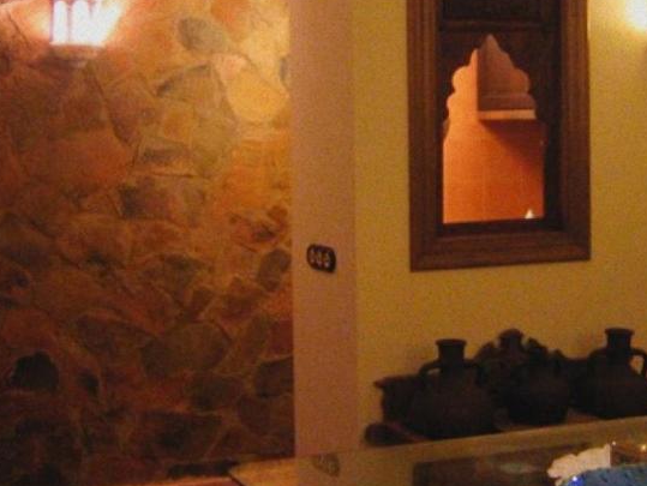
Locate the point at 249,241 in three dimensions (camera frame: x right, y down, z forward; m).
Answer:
(-0.30, -0.01, 5.23)

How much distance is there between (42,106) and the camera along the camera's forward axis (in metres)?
4.92

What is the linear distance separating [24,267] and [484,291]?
184 centimetres

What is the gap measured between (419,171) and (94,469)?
1966 mm

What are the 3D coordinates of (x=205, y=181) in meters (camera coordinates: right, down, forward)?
(-0.47, -0.24, 5.15)

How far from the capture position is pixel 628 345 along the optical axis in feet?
13.3

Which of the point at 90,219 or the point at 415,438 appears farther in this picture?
the point at 90,219

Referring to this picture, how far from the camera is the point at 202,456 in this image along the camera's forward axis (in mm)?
5266

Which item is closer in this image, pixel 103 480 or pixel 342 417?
pixel 342 417

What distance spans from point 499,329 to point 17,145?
1986 millimetres

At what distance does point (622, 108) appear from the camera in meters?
4.27

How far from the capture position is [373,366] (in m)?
4.04

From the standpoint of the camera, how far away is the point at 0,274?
4.91 metres

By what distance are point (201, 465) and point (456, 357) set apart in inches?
69.7

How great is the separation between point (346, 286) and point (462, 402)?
559 millimetres

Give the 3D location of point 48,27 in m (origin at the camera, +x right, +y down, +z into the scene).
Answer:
(-1.04, -0.82, 4.90)

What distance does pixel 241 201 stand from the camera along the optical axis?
5207 mm

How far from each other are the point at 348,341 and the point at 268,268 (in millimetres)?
1254

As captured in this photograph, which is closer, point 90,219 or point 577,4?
point 577,4

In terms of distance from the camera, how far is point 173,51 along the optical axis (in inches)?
200

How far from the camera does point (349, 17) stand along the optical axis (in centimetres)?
395
